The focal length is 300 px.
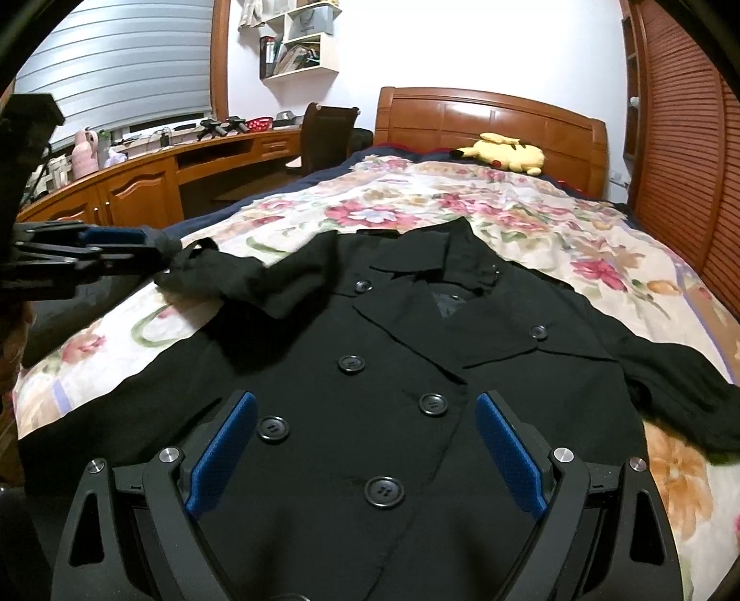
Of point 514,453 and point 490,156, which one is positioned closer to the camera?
point 514,453

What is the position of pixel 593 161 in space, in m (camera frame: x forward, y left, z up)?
(1.268, -1.270, 0.811)

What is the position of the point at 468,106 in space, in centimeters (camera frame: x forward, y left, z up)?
(143.5, -56.2, 111.5)

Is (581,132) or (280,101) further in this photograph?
(280,101)

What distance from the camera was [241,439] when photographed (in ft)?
0.297

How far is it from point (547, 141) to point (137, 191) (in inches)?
78.38

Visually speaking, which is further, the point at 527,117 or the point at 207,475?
the point at 527,117

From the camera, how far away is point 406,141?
1.607 m

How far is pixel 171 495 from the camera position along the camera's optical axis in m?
0.050

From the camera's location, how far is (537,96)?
4.246 feet

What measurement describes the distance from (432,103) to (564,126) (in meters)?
0.787

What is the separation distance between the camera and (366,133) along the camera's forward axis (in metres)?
1.668

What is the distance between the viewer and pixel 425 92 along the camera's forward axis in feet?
4.915

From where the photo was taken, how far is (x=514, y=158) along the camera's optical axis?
1329 mm

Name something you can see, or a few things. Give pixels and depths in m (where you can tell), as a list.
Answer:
- black double-breasted coat (369,370)
- wooden headboard (488,116): 1.411 m
- yellow plush toy (507,155): 1.344 m
- floral bedspread (416,212)
- desk (143,179): 0.877 m

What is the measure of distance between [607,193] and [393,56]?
153.6cm

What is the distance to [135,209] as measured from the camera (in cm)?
88.2

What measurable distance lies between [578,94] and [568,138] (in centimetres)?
34.1
